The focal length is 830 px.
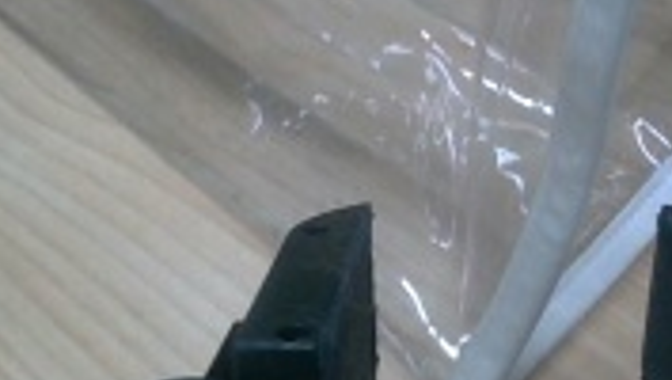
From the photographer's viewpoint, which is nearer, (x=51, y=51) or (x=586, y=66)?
(x=586, y=66)

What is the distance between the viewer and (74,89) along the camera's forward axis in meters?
0.245

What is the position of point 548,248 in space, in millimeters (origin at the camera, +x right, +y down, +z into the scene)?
(39, 11, 146)

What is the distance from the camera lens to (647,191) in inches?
8.10

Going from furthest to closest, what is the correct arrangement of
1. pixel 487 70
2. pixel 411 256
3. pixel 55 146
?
pixel 487 70
pixel 55 146
pixel 411 256

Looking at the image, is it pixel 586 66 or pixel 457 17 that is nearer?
pixel 586 66

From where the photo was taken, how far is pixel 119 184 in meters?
0.220

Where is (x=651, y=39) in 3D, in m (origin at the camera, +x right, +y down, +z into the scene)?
(0.102, -0.049, 0.260)

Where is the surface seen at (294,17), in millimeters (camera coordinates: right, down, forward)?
(-12, -54, 268)

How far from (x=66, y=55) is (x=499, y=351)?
0.164 metres

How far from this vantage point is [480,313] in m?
0.190

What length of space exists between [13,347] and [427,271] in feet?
0.309

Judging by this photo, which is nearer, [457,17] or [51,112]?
[51,112]

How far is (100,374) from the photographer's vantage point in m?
0.182

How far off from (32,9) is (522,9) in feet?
0.508

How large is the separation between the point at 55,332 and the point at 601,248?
0.421ft

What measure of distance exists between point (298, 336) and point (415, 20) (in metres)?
0.204

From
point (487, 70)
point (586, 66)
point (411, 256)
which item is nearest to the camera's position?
point (586, 66)

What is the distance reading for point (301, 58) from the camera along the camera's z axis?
254mm

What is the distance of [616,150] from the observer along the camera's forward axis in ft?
0.741

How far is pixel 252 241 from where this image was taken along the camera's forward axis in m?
0.207

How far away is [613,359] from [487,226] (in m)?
0.047

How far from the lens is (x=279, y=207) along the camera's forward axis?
0.701 ft
